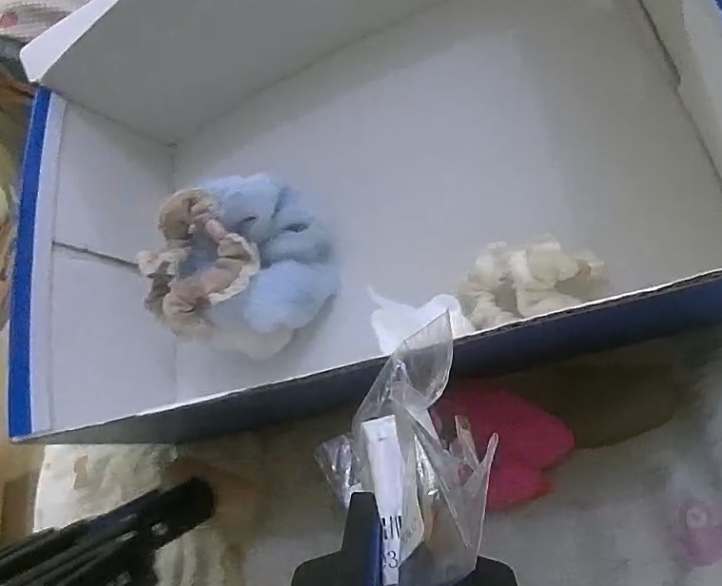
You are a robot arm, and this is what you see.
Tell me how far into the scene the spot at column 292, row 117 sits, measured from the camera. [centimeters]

35.2

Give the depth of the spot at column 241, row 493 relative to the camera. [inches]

11.5

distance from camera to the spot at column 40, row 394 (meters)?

0.270

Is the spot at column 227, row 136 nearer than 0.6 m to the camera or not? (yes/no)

yes

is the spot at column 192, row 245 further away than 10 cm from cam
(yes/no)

yes

